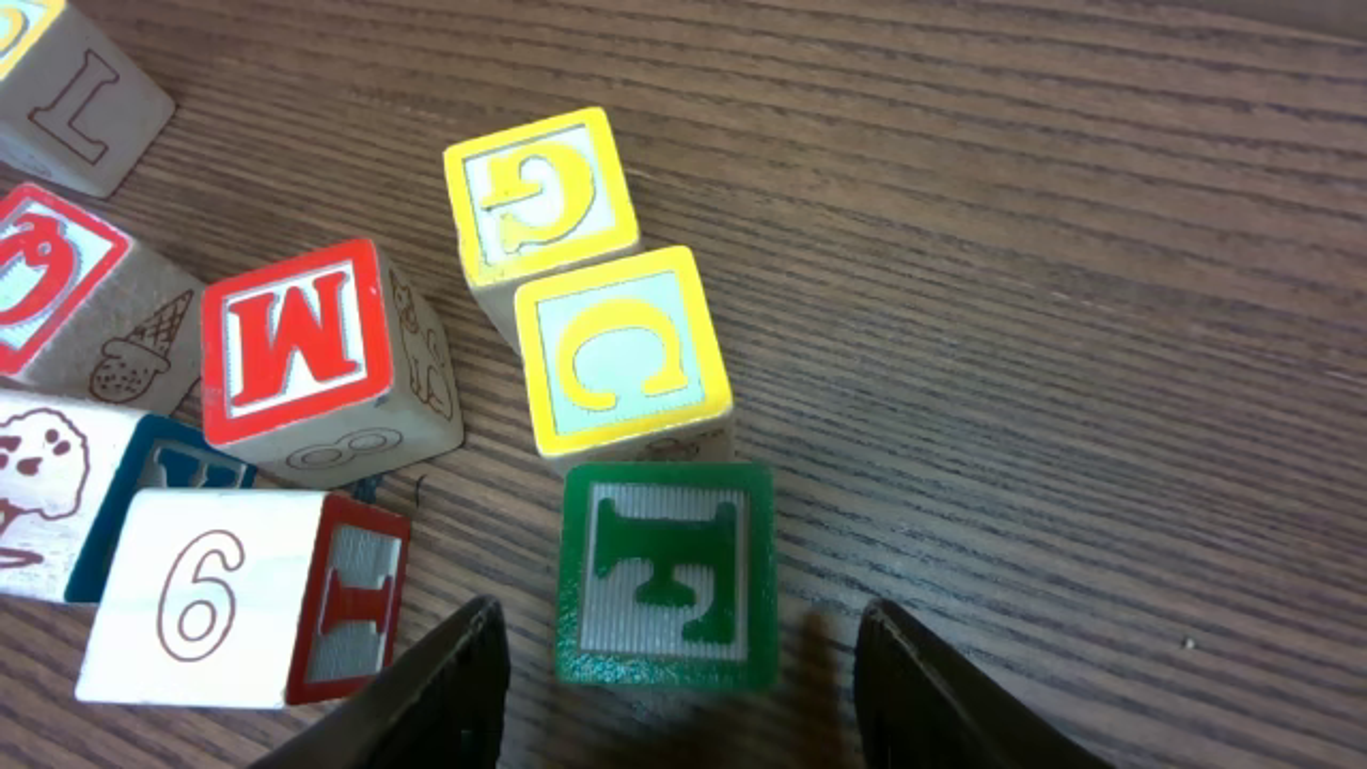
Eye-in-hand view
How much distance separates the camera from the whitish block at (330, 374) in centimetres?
10.8 cm.
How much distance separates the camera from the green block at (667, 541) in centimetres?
9.5 cm.
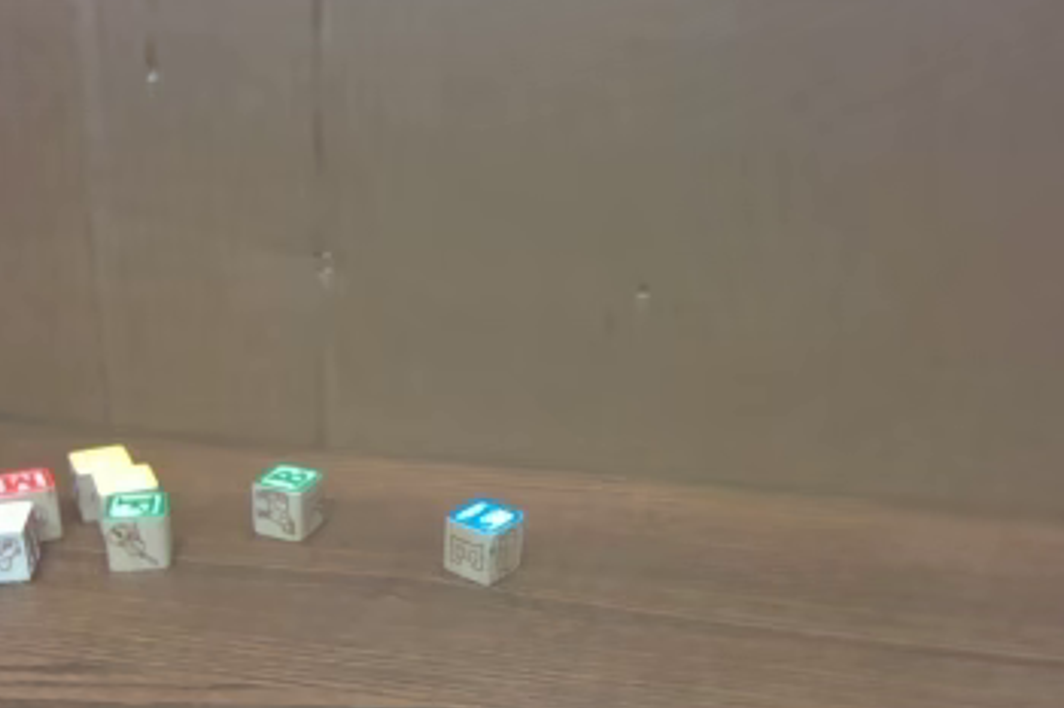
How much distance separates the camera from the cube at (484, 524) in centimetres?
49.3 cm.
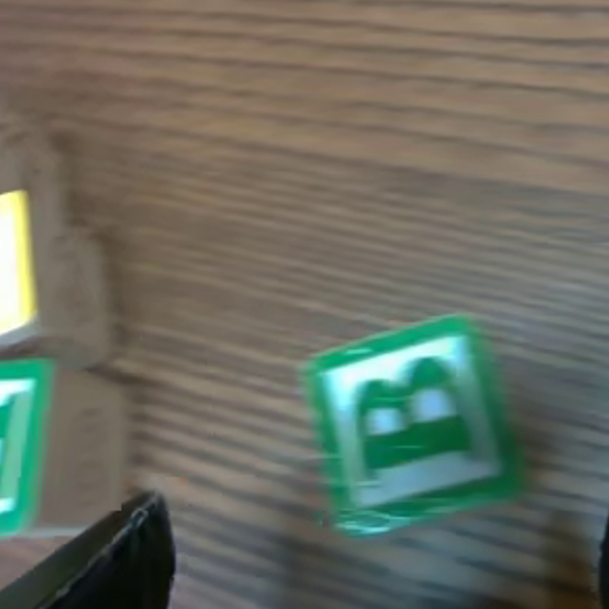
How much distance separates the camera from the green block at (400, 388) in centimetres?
11.0 cm.
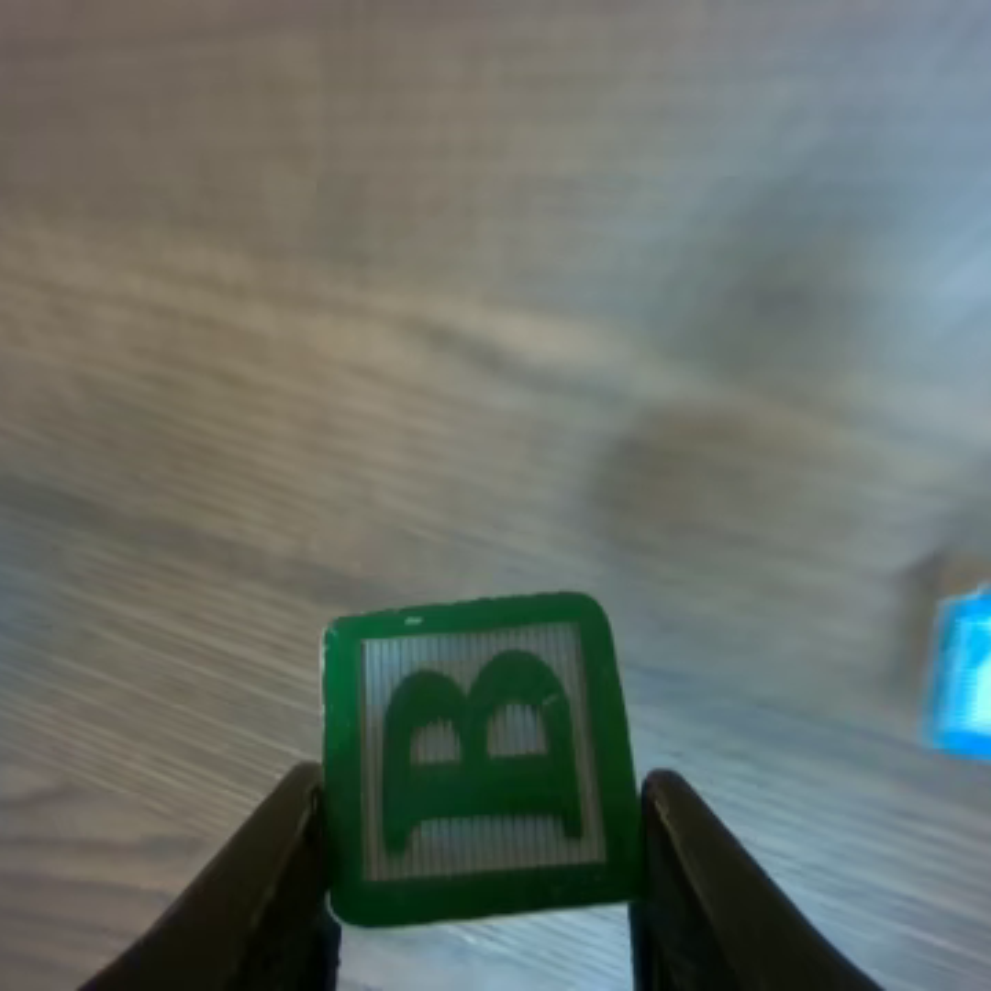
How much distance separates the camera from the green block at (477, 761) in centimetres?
8.6 cm.
